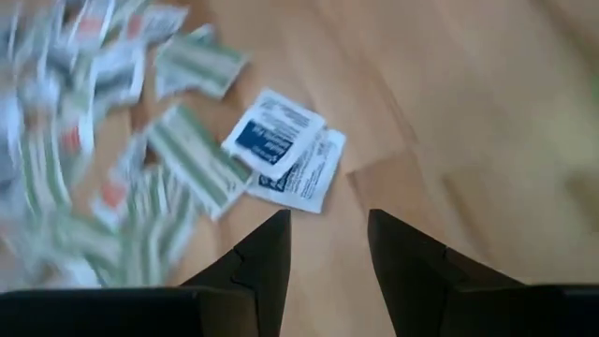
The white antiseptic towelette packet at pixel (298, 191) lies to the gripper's left.
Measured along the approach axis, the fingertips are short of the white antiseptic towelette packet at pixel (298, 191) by 6 centimetres.
